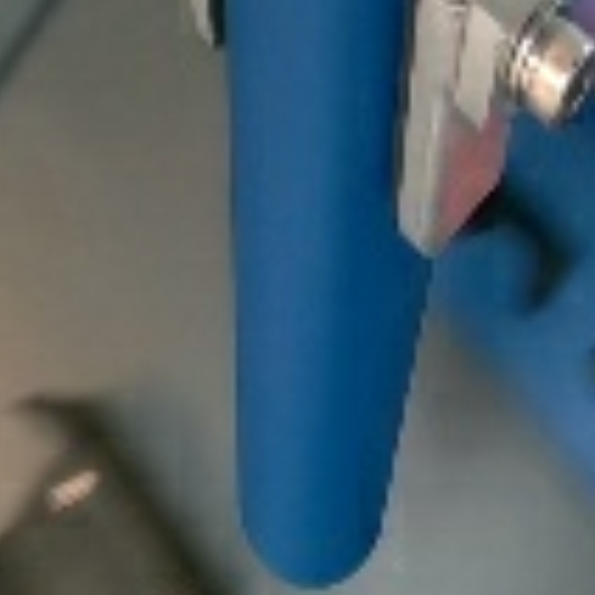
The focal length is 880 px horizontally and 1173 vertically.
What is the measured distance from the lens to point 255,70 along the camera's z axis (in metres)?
0.13

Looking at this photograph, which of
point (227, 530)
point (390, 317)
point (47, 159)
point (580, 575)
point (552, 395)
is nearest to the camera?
point (390, 317)

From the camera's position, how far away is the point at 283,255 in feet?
0.51

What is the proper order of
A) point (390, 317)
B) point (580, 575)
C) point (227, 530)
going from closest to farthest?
point (390, 317) < point (580, 575) < point (227, 530)

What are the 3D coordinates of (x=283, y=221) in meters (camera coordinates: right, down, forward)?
(-0.002, -0.010, 0.149)

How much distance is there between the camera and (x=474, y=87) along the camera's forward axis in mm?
110

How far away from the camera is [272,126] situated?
13.7 centimetres

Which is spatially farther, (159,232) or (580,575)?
(159,232)

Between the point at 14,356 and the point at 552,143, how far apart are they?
1.031 ft

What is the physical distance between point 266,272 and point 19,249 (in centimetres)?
39.1

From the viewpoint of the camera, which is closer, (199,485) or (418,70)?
(418,70)

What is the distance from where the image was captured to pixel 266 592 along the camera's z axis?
18.48 inches

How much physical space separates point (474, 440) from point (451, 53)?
1.166 ft

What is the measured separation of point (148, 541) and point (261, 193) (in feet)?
0.99

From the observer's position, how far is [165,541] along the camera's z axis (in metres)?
0.44

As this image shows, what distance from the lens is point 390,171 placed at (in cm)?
14.0

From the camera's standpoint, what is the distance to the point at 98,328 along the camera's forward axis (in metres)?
0.50

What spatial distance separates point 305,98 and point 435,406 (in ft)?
1.11

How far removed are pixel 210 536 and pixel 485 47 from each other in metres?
0.40

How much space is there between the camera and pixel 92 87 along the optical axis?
0.51 metres

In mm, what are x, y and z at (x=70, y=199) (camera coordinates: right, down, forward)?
(-133, -43, 511)

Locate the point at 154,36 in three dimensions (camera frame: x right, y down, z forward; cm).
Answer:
(-8.3, -11.4, 50.6)

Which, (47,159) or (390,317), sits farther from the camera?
(47,159)
